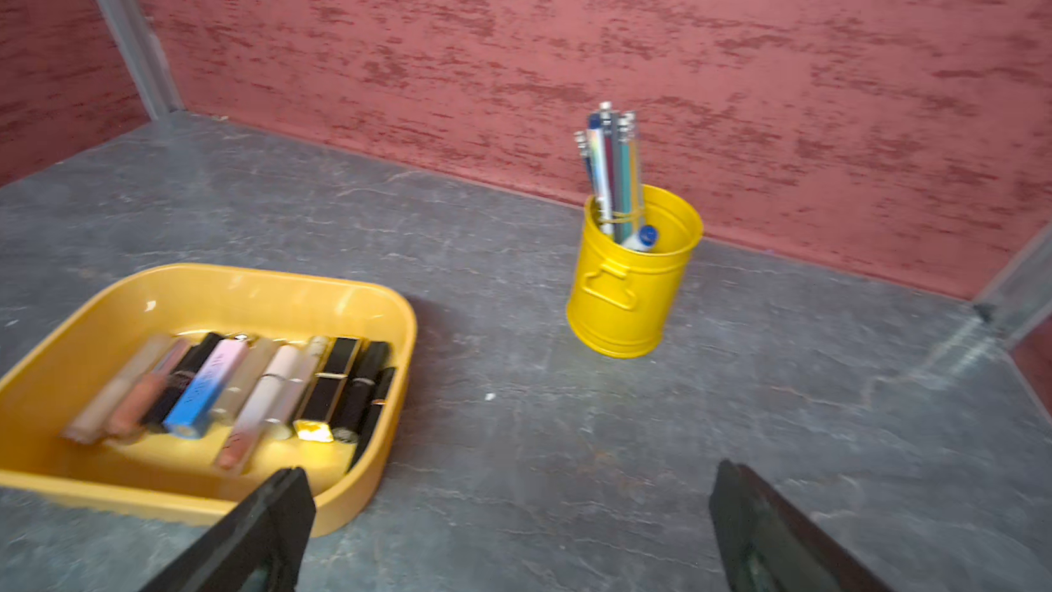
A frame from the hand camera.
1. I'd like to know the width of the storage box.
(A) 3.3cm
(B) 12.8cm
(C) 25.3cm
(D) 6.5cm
(C) 25.3cm
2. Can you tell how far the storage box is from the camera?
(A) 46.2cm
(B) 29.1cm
(B) 29.1cm
